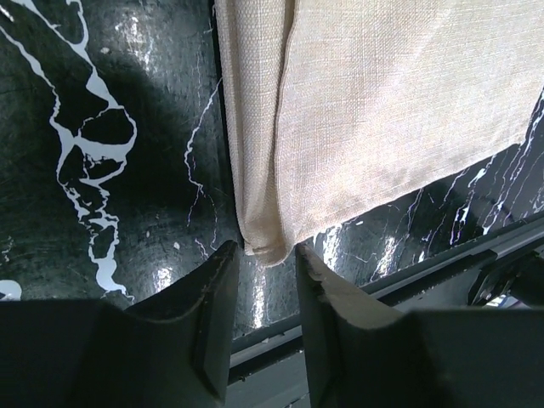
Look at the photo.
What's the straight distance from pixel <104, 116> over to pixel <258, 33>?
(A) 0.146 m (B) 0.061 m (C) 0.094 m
(B) 0.061 m
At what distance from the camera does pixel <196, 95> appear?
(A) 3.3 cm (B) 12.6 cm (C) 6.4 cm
(B) 12.6 cm
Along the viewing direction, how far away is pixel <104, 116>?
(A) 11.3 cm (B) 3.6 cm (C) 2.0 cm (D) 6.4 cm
(A) 11.3 cm
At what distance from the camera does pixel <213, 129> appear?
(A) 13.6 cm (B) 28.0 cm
(A) 13.6 cm
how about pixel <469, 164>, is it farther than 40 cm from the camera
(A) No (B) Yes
(A) No
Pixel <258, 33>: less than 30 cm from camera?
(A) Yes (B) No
(A) Yes
